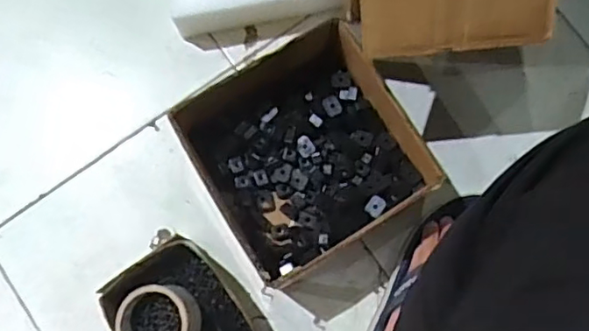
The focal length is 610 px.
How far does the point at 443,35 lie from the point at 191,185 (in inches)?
14.35

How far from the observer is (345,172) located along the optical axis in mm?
753

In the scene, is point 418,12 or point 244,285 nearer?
point 418,12

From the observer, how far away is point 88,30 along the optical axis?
0.832 m

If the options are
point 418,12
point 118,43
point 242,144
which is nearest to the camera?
point 418,12

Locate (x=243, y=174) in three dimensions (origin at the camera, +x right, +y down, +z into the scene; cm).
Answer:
(-6.4, 1.1, 75.3)

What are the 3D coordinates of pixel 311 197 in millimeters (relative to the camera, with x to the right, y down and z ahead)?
(21, 40, 752)

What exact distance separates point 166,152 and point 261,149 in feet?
0.436

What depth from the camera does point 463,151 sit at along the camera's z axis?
0.782 m

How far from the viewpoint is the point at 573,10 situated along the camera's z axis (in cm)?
80.8

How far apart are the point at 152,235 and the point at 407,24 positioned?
0.420m

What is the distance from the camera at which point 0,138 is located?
80.8 cm

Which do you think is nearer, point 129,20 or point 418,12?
point 418,12

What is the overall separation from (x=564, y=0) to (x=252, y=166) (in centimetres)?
47.1

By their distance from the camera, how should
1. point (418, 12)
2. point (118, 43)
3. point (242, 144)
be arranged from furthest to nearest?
point (118, 43)
point (242, 144)
point (418, 12)

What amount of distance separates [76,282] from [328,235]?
0.337 metres

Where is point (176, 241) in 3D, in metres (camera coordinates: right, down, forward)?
(-0.141, 0.091, 0.728)

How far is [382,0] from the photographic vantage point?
1.992 ft

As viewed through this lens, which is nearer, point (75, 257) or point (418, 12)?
point (418, 12)

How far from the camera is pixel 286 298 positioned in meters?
0.758

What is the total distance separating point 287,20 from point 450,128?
0.261 m

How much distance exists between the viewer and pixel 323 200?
751 mm

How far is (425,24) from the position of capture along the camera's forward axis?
24.29 inches
